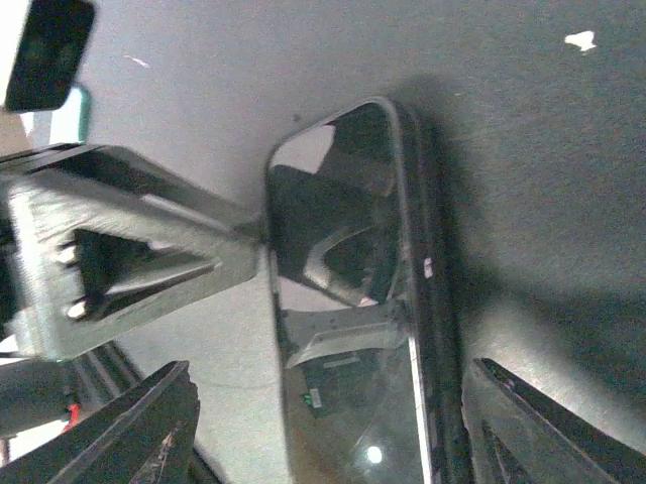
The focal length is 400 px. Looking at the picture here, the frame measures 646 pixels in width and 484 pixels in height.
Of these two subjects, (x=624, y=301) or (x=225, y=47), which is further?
(x=225, y=47)

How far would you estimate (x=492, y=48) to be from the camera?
11.3 centimetres

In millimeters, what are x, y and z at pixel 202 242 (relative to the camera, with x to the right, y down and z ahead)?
(-43, 0, 147)

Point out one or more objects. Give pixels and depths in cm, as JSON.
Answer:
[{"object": "phone", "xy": [342, 303], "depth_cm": 13.8}]

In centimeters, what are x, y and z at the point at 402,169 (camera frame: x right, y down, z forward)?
(2.5, -2.2, 11.7)

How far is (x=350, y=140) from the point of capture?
131mm

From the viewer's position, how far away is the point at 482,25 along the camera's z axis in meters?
0.115

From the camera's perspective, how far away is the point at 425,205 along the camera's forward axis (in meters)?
0.120

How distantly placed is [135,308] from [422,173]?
11.3 centimetres

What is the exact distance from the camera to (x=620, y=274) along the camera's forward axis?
0.095m

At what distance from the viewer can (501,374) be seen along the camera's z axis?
8.0 cm

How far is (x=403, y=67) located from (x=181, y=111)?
0.507 feet

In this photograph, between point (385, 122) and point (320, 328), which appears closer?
point (385, 122)

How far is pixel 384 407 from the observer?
0.414 ft

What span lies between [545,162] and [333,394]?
0.335ft

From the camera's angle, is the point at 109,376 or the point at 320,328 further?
the point at 109,376

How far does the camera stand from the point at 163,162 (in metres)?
0.257

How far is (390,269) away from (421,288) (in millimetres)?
11
